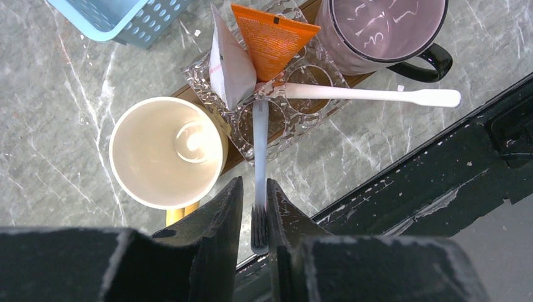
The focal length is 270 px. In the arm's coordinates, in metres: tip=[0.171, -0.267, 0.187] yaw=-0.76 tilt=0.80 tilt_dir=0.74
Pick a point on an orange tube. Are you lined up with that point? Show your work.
Orange tube: pixel (270, 38)
Going straight down, the gripper lands at: (252, 166)
Gap right in the picture: about 0.008 m
Gap up in the picture: about 0.083 m
Picture right, in the arm's axes = (cos(yaw), sin(yaw)) = (cos(-0.76), sin(-0.76)) = (0.725, -0.689)
Picture up, in the arm's axes = (-sin(yaw), cos(yaw)) = (0.689, 0.725)
Move = gap right * picture right + gap up * picture up = 0.008 * (0.725, -0.689) + 0.083 * (0.689, 0.725) = (0.063, 0.055) m
Target = tip + move = (0.171, -0.267) + (0.063, 0.055) = (0.234, -0.212) m
Length of the move = sqrt(0.063^2 + 0.055^2) = 0.084 m
Lined up (within 0.02 m)? 0.084 >= 0.02, so no
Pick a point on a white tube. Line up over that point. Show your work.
White tube: pixel (227, 63)
Going straight down, the gripper lands at: (252, 166)
Gap right in the picture: about -0.014 m
Gap up in the picture: about 0.063 m
Picture right, in the arm's axes = (cos(yaw), sin(yaw)) = (cos(-0.76), sin(-0.76)) = (0.725, -0.689)
Picture up, in the arm's axes = (-sin(yaw), cos(yaw)) = (0.689, 0.725)
Move = gap right * picture right + gap up * picture up = -0.014 * (0.725, -0.689) + 0.063 * (0.689, 0.725) = (0.033, 0.055) m
Target = tip + move = (0.171, -0.267) + (0.033, 0.055) = (0.204, -0.212) m
Length of the move = sqrt(0.033^2 + 0.055^2) = 0.064 m
Already lined up (within 0.02 m)? 0.064 >= 0.02, so no
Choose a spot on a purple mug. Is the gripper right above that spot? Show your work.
Purple mug: pixel (383, 31)
Going straight down, the gripper lands at: (252, 166)
Gap right in the picture: about 0.135 m
Gap up in the picture: about 0.131 m
Picture right, in the arm's axes = (cos(yaw), sin(yaw)) = (cos(-0.76), sin(-0.76)) = (0.725, -0.689)
Picture up, in the arm's axes = (-sin(yaw), cos(yaw)) = (0.689, 0.725)
Move = gap right * picture right + gap up * picture up = 0.135 * (0.725, -0.689) + 0.131 * (0.689, 0.725) = (0.188, 0.002) m
Target = tip + move = (0.171, -0.267) + (0.188, 0.002) = (0.359, -0.265) m
Length of the move = sqrt(0.188^2 + 0.002^2) = 0.188 m
Lined up (within 0.02 m)? 0.188 >= 0.02, so no
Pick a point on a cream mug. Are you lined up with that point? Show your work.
Cream mug: pixel (166, 151)
Going straight down, the gripper lands at: (252, 166)
Gap right in the picture: about -0.083 m
Gap up in the picture: about 0.007 m
Picture right, in the arm's axes = (cos(yaw), sin(yaw)) = (cos(-0.76), sin(-0.76)) = (0.725, -0.689)
Picture up, in the arm's axes = (-sin(yaw), cos(yaw)) = (0.689, 0.725)
Move = gap right * picture right + gap up * picture up = -0.083 * (0.725, -0.689) + 0.007 * (0.689, 0.725) = (-0.055, 0.062) m
Target = tip + move = (0.171, -0.267) + (-0.055, 0.062) = (0.116, -0.205) m
Length of the move = sqrt((-0.055)^2 + 0.062^2) = 0.083 m
Lined up (within 0.02 m)? 0.083 >= 0.02, so no
